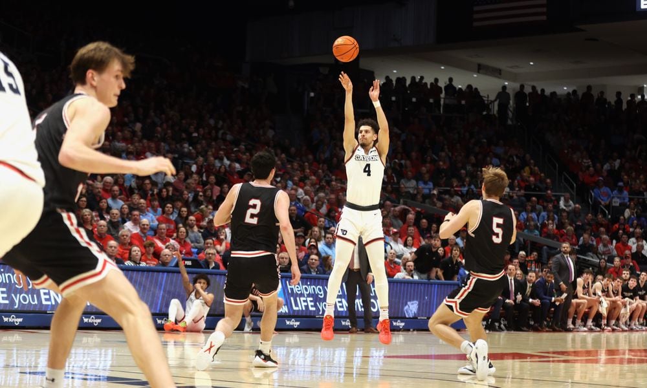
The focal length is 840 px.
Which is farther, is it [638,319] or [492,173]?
[638,319]

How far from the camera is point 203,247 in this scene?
1596 centimetres

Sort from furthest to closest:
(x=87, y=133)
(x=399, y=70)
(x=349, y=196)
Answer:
(x=399, y=70) > (x=349, y=196) > (x=87, y=133)

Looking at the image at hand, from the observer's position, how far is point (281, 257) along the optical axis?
1541 cm

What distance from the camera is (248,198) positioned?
810 centimetres

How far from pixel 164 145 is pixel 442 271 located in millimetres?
7176

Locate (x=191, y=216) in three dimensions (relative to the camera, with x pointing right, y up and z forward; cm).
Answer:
(-252, -43, 1608)

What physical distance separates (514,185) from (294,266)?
19601mm

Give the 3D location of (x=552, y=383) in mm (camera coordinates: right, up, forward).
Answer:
(1979, -1638, 7262)

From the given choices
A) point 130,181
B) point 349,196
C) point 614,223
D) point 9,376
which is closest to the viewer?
point 9,376

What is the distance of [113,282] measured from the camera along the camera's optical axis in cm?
426

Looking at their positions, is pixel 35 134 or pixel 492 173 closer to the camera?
pixel 35 134

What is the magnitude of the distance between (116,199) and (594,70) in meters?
22.2

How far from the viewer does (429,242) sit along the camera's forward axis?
18906mm

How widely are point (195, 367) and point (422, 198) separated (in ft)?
56.0

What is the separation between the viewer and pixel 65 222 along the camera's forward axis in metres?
4.31

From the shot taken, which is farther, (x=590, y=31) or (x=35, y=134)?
(x=590, y=31)

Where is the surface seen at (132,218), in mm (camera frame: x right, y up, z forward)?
(-3418, -445, 15047)

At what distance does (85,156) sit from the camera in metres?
4.07

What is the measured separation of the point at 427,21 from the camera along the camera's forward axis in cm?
2650

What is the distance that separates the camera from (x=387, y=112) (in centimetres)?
2895

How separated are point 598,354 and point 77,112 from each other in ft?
30.2

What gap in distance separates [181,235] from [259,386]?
931 centimetres
